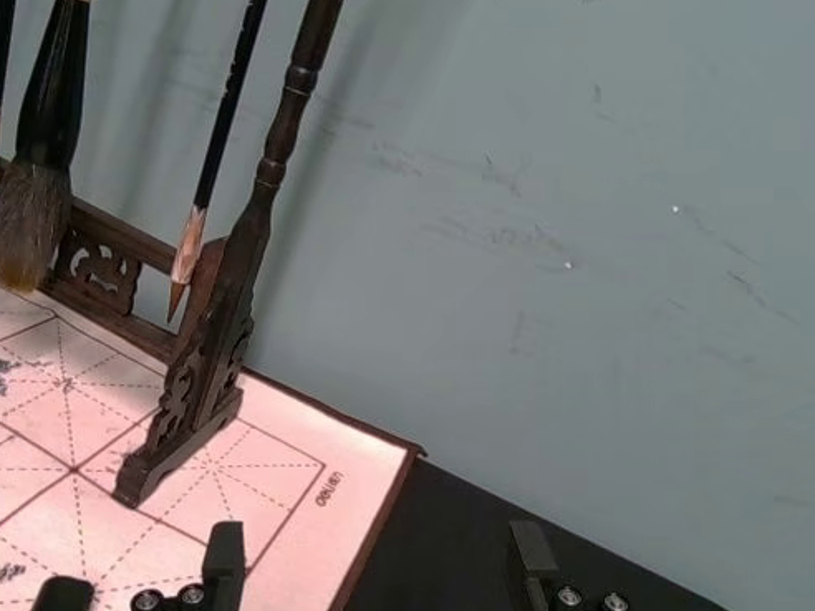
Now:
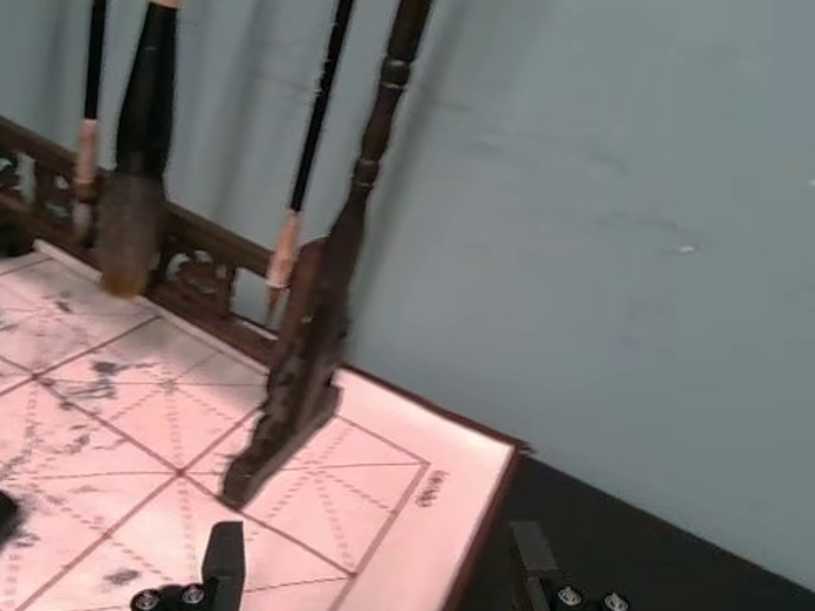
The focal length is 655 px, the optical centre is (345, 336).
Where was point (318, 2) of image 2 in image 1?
[231, 14]
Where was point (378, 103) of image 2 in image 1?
[282, 107]
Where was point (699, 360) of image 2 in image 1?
[577, 369]
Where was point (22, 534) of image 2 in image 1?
out of view
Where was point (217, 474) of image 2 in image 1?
[112, 471]
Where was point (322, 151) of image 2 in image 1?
[230, 159]
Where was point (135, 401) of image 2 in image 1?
[27, 399]
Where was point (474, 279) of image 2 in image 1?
[374, 288]
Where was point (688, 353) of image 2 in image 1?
[567, 362]
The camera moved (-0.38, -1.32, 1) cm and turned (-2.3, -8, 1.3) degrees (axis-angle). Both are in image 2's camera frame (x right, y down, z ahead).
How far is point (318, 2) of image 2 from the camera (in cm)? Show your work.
Same point in image 1: (231, 14)
Lens distortion: small
Without the rotation = (231, 14) rotated by (2.3, 8, -1.3) degrees = (315, -12)
Parallax in y = -12 - 2 = -14 px
Pixels from centre = -12 - 336 = -348 px
Depth = (focal length * move down - pixels from centre * move ahead) / parallax = (655 * (-1.32) - (-348) * 1) / (-14) = (-864.6 - (-348)) / (-14) = -516.6 / (-14) = 36.9 cm
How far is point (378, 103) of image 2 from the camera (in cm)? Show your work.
Same point in image 1: (282, 107)
Lens distortion: small
Without the rotation = (282, 107) rotated by (2.3, 8, -1.3) degrees = (368, 79)
Parallax in y = 79 - 103 = -24 px
Pixels from centre = 79 - 336 = -257 px
Depth = (focal length * move down - pixels from centre * move ahead) / parallax = (655 * (-1.32) - (-257) * 1) / (-24) = (-864.6 - (-257)) / (-24) = -607.6 / (-24) = 25.3 cm
